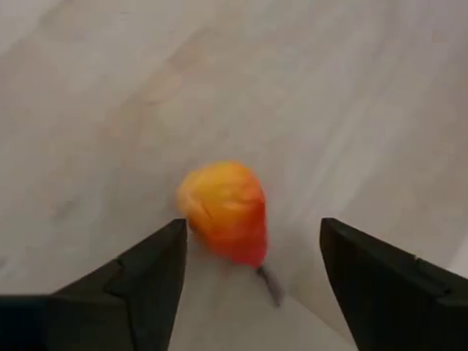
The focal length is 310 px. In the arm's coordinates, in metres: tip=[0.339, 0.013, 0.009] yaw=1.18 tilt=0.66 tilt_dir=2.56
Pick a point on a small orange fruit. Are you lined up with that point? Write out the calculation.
Small orange fruit: pixel (225, 212)
Spot straight below the gripper: (251, 229)
Offset right in the image ≈ -0.010 m
Offset up in the image ≈ 0.004 m
Image right, in the arm's axes = (cos(yaw), sin(yaw)) = (cos(1.18), sin(1.18)) = (0.381, 0.925)
Image up, in the arm's axes = (-sin(yaw), cos(yaw)) = (-0.925, 0.381)
Move = offset right × image right + offset up × image up = -0.010 × (0.381, 0.925) + 0.004 × (-0.925, 0.381) = (-0.008, -0.008) m
Target = tip + move = (0.339, 0.013) + (-0.008, -0.008) = (0.331, 0.005) m
Length of the move = √((-0.008)² + (-0.008)²) = 0.011 m
Lined up (within 0.02 m)? 0.011 < 0.02, so yes
